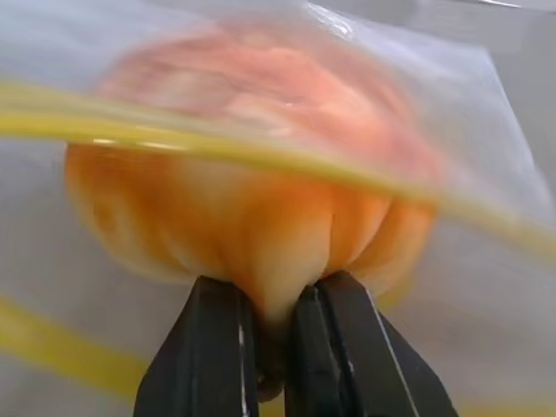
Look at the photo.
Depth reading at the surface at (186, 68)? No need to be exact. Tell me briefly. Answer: Close to 4 inches.
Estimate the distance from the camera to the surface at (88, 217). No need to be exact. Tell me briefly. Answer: Maybe 4 inches.
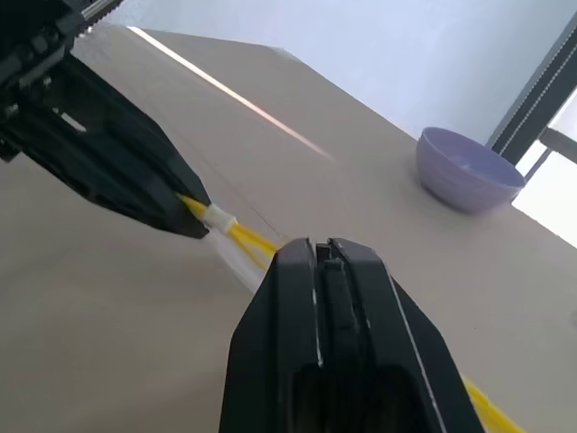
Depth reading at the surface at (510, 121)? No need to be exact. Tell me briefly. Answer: Close to 35 inches.
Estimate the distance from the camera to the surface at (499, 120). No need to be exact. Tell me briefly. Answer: Maybe 35 inches.
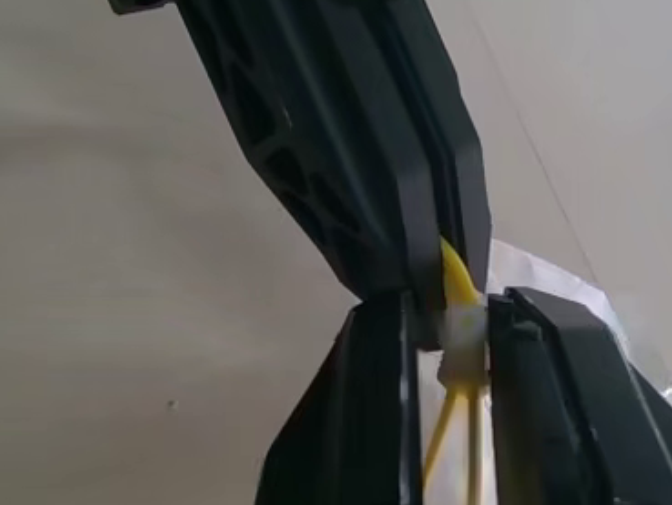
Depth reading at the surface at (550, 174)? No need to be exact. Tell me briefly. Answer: Close to 14 inches.
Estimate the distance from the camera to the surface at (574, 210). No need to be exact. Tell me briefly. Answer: Maybe 13 inches.
